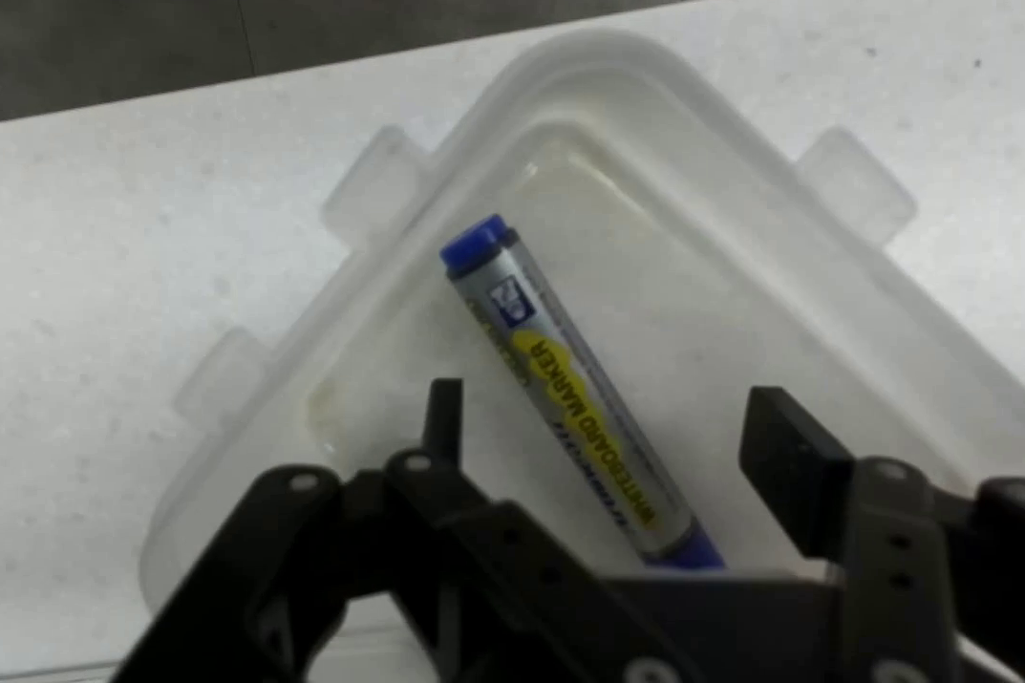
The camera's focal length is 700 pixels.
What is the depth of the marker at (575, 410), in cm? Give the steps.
Physical size ≈ 1.8 cm
Edge pixels: (549, 427), (613, 386)
Apparent size = √((613 − 549)² + (427 − 386)²) = 76 px
Depth = focal length × physical size ÷ apparent size = 700 × 1.8 ÷ 76 = 16.6 cm
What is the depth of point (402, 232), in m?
0.175
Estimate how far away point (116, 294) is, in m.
0.182
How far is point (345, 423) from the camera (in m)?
0.190
